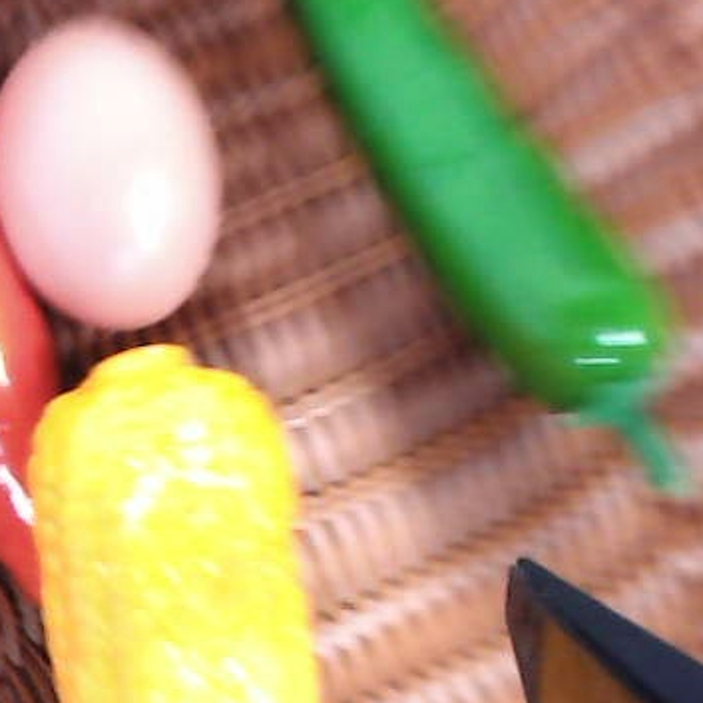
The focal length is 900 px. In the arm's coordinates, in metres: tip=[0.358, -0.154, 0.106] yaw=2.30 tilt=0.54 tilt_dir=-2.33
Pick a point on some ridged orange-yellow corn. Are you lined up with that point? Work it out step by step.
Ridged orange-yellow corn: at (172, 610)
Spot straight below the gripper: (258, 580)
Error right in the picture ≈ -0.013 m
Error up in the picture ≈ -0.004 m
Picture right, in the arm's axes = (cos(yaw), sin(yaw)) = (cos(2.30), sin(2.30)) = (-0.666, 0.746)
Picture up, in the arm's axes = (-sin(yaw), cos(yaw)) = (-0.746, -0.666)
Move = error right × picture right + error up × picture up = -0.013 × (-0.666, 0.746) + (-0.004) × (-0.746, -0.666) = (0.012, -0.007) m
Goal = tip + move = (0.358, -0.154) + (0.012, -0.007) = (0.370, -0.161) m
Distance to move = √(0.012² + (-0.007)²) = 0.014 m
Lined up (within 0.02 m)? 0.014 < 0.02, so yes
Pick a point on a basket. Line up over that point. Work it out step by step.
Basket: at (431, 488)
Spot straight below the gripper: (258, 580)
Error right in the picture ≈ 0.035 m
Error up in the picture ≈ 0.017 m
Picture right, in the arm's axes = (cos(yaw), sin(yaw)) = (cos(2.30), sin(2.30)) = (-0.666, 0.746)
Picture up, in the arm's axes = (-sin(yaw), cos(yaw)) = (-0.746, -0.666)
Move = error right × picture right + error up × picture up = 0.035 × (-0.666, 0.746) + 0.017 × (-0.746, -0.666) = (-0.036, 0.015) m
Goal = tip + move = (0.358, -0.154) + (-0.036, 0.015) = (0.322, -0.139) m
Distance to move = √((-0.036)² + 0.015²) = 0.039 m
Lined up already (within 0.02 m)? 0.039 ≥ 0.02, so no
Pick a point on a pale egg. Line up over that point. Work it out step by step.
Pale egg: at (106, 172)
Spot straight below the gripper: (258, 580)
Error right in the picture ≈ -0.028 m
Error up in the picture ≈ 0.074 m
Picture right, in the arm's axes = (cos(yaw), sin(yaw)) = (cos(2.30), sin(2.30)) = (-0.666, 0.746)
Picture up, in the arm's axes = (-sin(yaw), cos(yaw)) = (-0.746, -0.666)
Move = error right × picture right + error up × picture up = -0.028 × (-0.666, 0.746) + 0.074 × (-0.746, -0.666) = (-0.037, -0.070) m
Goal = tip + move = (0.358, -0.154) + (-0.037, -0.070) = (0.321, -0.224) m
Distance to move = √((-0.037)² + (-0.070)²) = 0.079 m
Lined up already (within 0.02 m)? 0.079 ≥ 0.02, so no
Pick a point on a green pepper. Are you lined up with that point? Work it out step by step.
Green pepper: at (467, 194)
Spot straight below the gripper: (258, 580)
Error right in the picture ≈ 0.041 m
Error up in the picture ≈ 0.072 m
Picture right, in the arm's axes = (cos(yaw), sin(yaw)) = (cos(2.30), sin(2.30)) = (-0.666, 0.746)
Picture up, in the arm's axes = (-sin(yaw), cos(yaw)) = (-0.746, -0.666)
Move = error right × picture right + error up × picture up = 0.041 × (-0.666, 0.746) + 0.072 × (-0.746, -0.666) = (-0.081, -0.017) m
Goal = tip + move = (0.358, -0.154) + (-0.081, -0.017) = (0.277, -0.171) m
Distance to move = √((-0.081)² + (-0.017)²) = 0.083 m
Lined up (within 0.02 m)? 0.083 ≥ 0.02, so no
